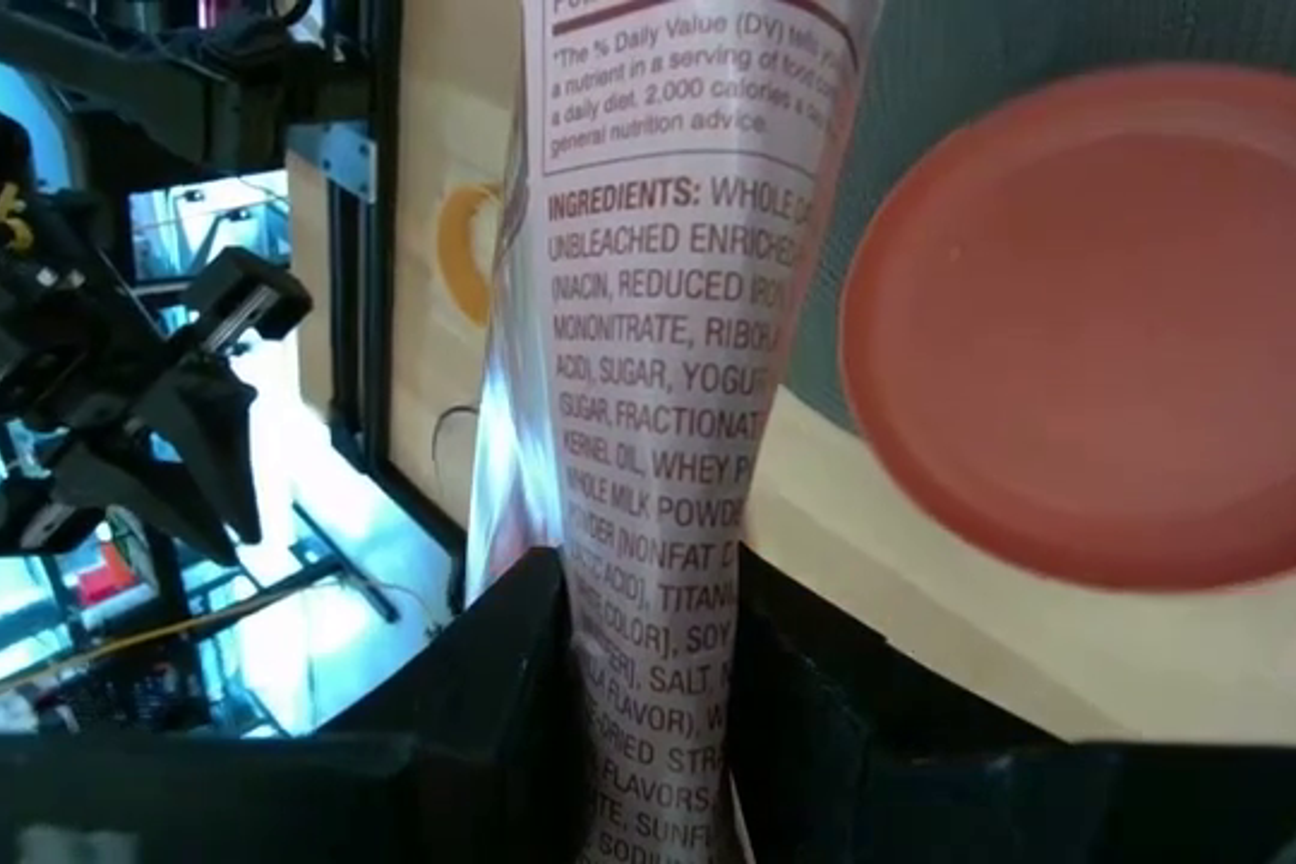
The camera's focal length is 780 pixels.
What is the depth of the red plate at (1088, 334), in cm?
31.3
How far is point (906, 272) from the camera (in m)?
0.356
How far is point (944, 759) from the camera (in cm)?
5.1
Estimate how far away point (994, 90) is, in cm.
31.4
